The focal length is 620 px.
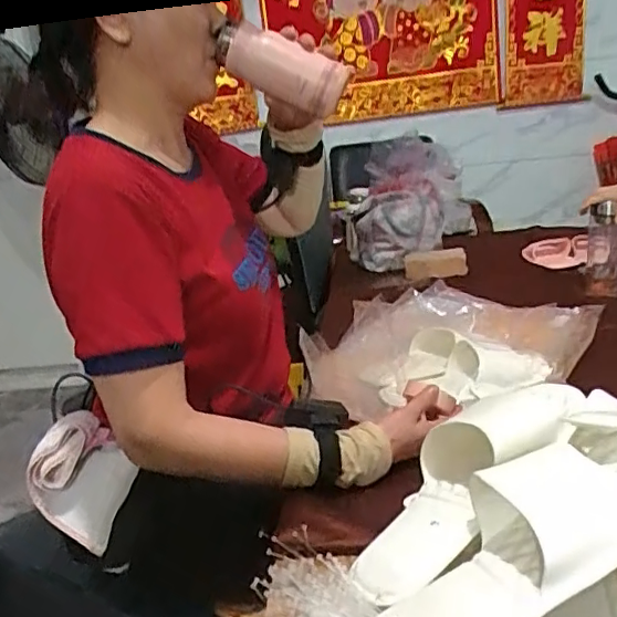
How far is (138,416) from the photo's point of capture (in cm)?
61.9

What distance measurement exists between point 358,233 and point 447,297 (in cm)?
60.7

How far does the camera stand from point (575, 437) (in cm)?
51.8

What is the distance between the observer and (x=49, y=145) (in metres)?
2.146

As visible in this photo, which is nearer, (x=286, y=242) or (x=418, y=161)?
(x=286, y=242)

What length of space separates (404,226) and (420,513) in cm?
120.1

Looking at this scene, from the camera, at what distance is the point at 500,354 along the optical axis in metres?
0.878

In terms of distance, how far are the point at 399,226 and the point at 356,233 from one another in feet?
0.456

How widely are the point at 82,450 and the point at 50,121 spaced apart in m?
1.693

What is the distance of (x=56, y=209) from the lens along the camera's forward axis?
620 mm

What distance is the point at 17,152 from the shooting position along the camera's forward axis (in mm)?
2241

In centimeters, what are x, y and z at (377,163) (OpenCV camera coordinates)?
(29.8, -62.8, 268.5)

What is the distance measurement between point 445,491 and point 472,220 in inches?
74.79

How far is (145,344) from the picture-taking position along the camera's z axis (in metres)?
0.609

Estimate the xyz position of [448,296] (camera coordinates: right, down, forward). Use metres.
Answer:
(0.268, -0.022, 1.192)

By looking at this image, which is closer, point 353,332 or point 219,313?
point 219,313

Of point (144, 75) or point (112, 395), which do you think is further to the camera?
point (144, 75)

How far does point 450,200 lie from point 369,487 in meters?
1.950

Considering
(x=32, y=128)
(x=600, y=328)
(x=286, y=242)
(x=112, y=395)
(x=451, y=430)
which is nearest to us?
(x=451, y=430)

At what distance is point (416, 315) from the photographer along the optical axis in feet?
3.866

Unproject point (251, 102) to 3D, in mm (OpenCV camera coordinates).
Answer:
(-249, -900, 2715)

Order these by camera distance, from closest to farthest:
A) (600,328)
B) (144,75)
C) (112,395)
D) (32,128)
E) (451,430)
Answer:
(451,430) < (112,395) < (144,75) < (600,328) < (32,128)

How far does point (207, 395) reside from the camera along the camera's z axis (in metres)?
0.706
